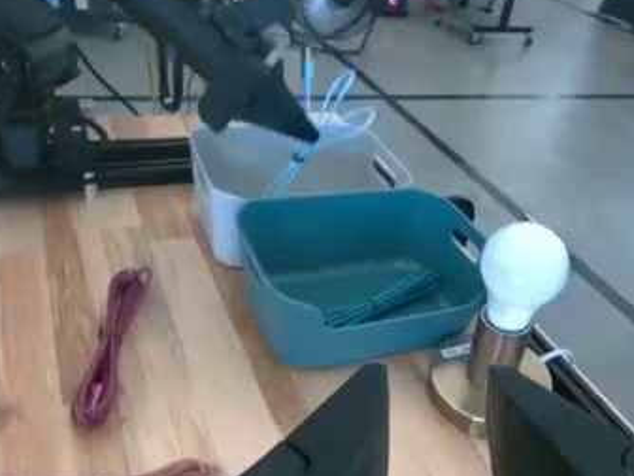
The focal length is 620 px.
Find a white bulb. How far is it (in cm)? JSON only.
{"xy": [523, 259], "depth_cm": 39.6}
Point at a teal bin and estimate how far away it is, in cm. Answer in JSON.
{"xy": [331, 244], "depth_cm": 56.6}
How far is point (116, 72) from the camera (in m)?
2.843
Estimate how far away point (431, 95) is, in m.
3.654
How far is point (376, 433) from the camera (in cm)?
7.9
